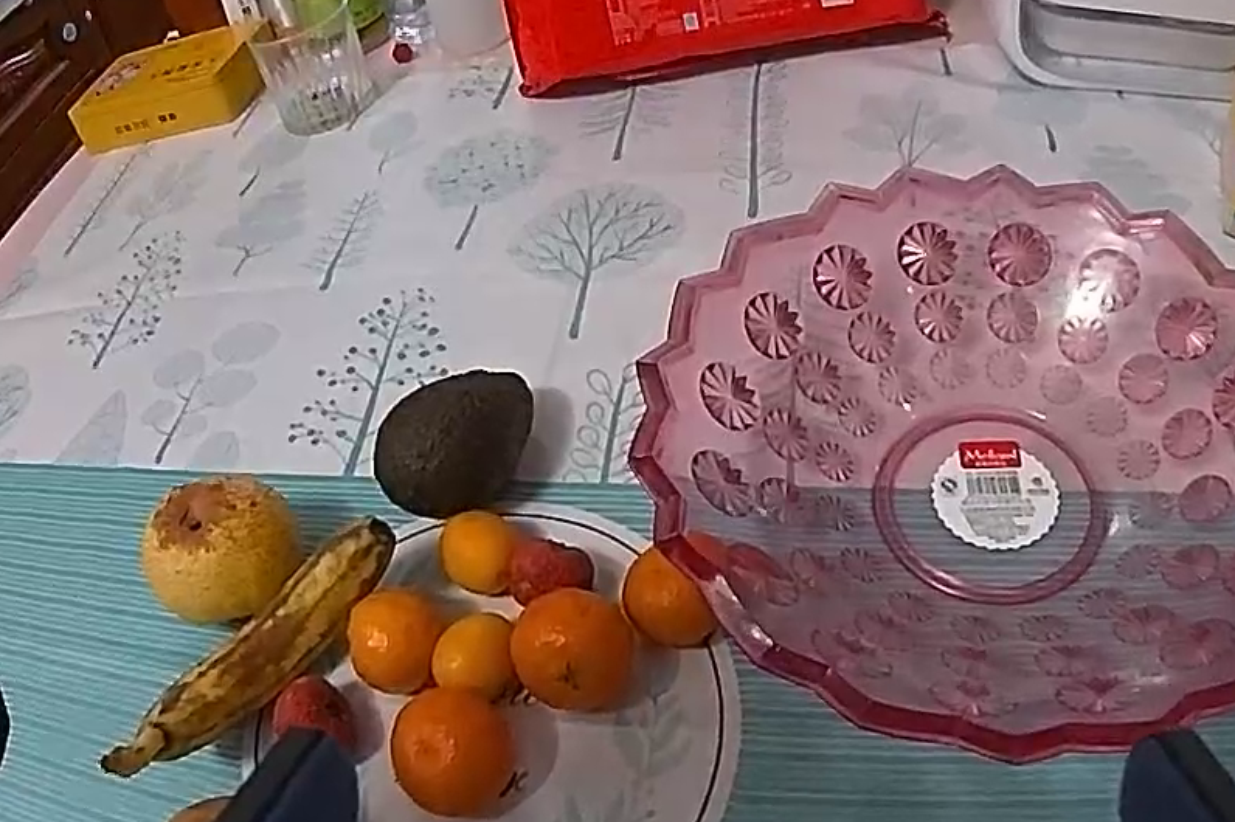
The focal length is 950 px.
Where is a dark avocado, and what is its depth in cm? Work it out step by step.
Position in the image: (446, 453)
Opposite edges: (376, 444), (525, 444)
Size in the image = 525 - 376 = 149 px
Physical size: about 6.3 cm
Distance = focal length * physical size / size in the image = 950 * 6.3 / 149 = 40.2 cm
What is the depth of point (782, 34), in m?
0.593
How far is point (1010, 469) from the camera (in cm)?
39.3
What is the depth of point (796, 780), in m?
0.324
